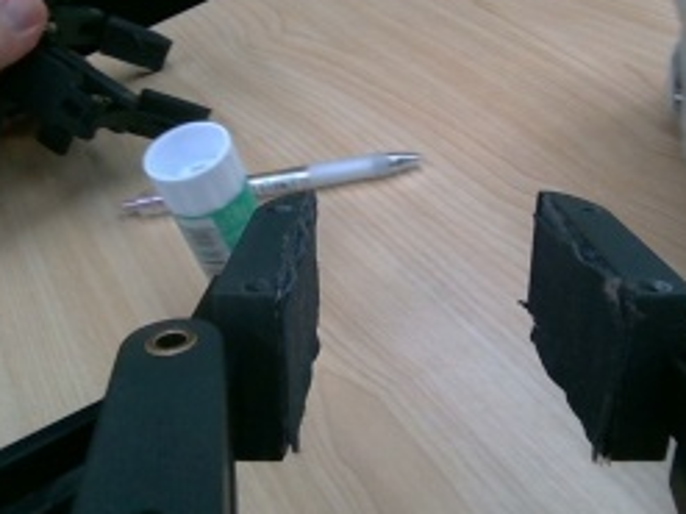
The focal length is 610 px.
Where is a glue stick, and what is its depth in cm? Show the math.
Pixel: (195, 170)
Opposite edges: (173, 213), (245, 172)
Size in pixels = √((245 − 173)² + (213 − 172)²) = 83 px
Physical size ≈ 2.3 cm
Distance = focal length × physical size / size in pixels = 610 × 2.3 / 83 = 16.9 cm
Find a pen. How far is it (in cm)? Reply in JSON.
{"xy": [367, 168], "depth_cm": 28.6}
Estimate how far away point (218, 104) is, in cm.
35.8
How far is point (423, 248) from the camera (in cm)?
25.5
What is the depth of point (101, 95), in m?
0.279
